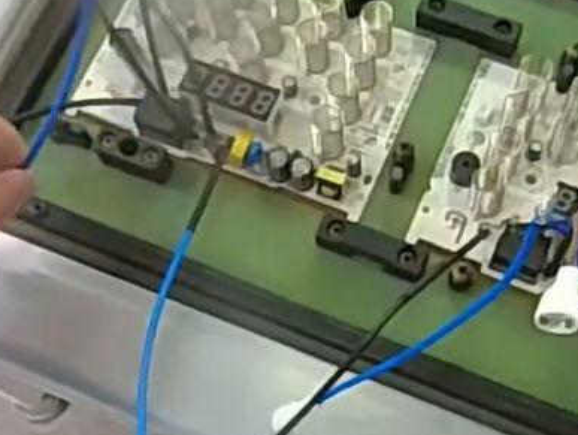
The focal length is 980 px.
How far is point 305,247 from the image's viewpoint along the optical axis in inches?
15.73

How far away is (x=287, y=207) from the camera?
40.7 centimetres

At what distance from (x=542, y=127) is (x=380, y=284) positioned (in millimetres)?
97

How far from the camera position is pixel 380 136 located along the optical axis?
41.4cm

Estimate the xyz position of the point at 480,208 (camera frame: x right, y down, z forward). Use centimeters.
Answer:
(7.8, -0.4, 39.7)

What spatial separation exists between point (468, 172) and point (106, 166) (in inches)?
5.93

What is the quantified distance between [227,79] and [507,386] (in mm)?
168

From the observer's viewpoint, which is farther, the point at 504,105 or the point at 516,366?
the point at 504,105

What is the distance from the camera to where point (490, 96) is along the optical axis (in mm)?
413

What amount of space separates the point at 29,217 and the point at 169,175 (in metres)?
0.059

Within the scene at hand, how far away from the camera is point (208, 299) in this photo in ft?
1.274

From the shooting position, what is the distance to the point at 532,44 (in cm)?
41.6

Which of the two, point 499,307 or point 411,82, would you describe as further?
point 411,82

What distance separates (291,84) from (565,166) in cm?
12.0

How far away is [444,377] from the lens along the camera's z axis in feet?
1.191

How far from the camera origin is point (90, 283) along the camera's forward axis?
0.401m

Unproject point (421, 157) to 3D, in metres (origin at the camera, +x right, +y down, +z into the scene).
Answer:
(0.056, -0.025, 0.409)

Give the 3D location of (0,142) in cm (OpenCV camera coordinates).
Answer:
(-9.3, -2.4, 32.4)

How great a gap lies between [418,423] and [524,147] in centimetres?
12.5

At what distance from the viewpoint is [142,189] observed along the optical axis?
0.411 m
